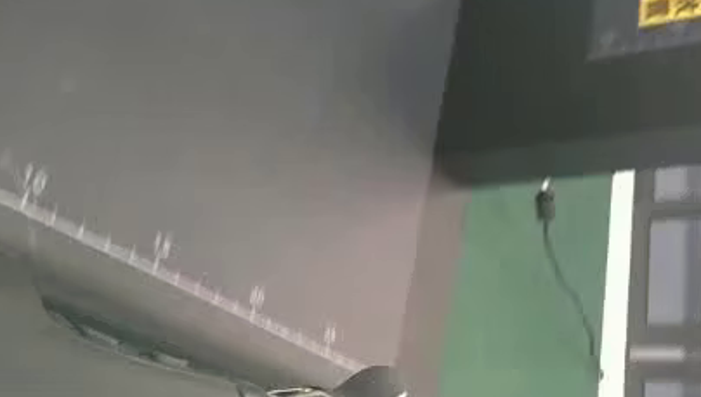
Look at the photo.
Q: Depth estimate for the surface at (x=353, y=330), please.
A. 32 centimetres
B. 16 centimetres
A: A
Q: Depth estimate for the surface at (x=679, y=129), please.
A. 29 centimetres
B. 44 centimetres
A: A
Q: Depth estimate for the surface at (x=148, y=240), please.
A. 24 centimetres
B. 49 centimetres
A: A
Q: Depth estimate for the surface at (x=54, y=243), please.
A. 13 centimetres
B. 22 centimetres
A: B
